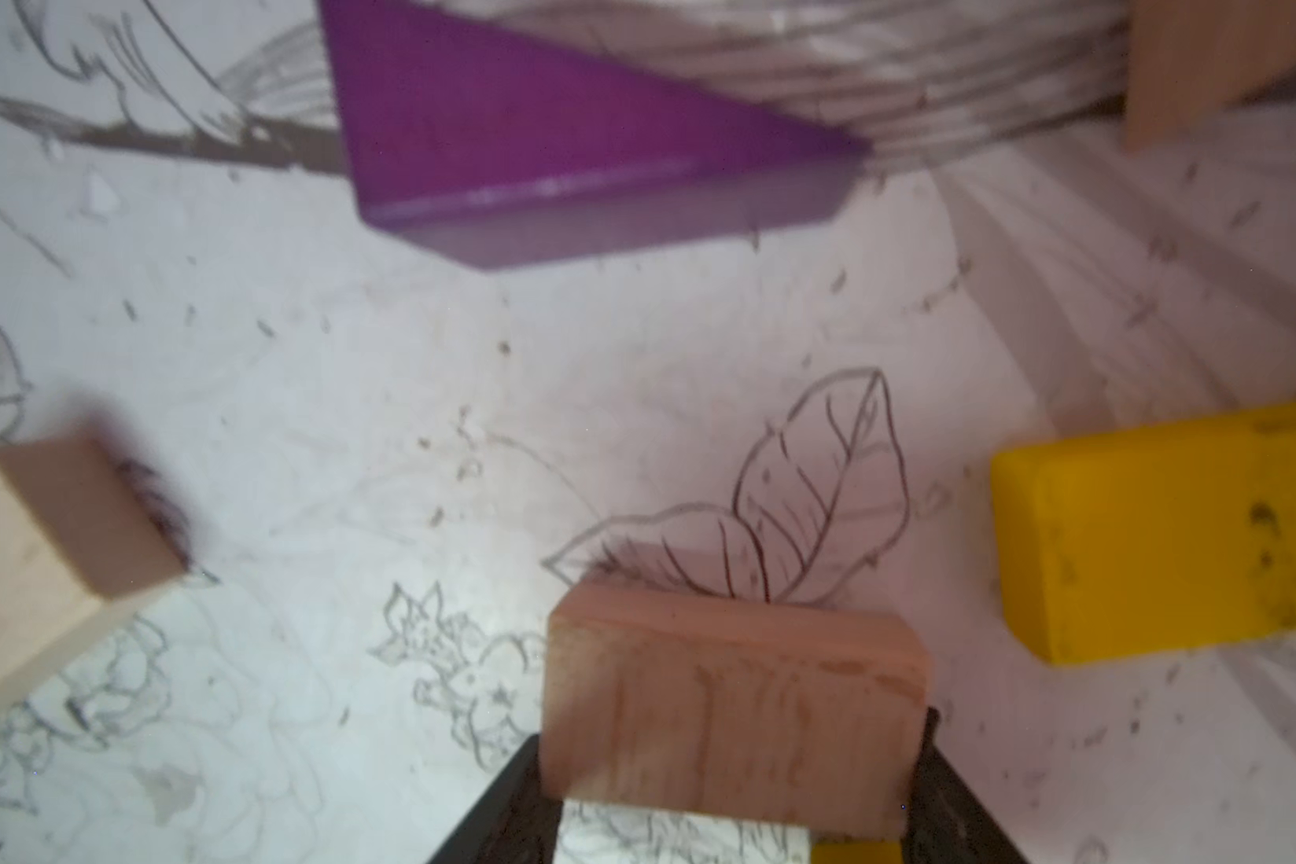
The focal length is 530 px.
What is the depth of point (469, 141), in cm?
5.8
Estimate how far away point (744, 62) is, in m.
0.083
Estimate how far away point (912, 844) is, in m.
0.086
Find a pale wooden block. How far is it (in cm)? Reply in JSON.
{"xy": [734, 709], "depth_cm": 8.0}
